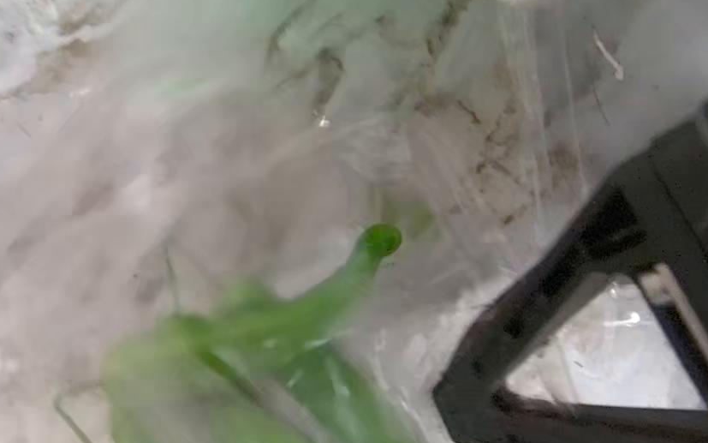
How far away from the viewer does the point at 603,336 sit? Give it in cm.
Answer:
21.7 cm
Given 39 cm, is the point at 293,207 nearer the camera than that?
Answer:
Yes
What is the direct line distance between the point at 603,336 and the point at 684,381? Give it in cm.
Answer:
2.5 cm
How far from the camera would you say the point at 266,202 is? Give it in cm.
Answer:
21.6 cm
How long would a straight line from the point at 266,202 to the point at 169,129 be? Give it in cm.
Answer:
4.7 cm
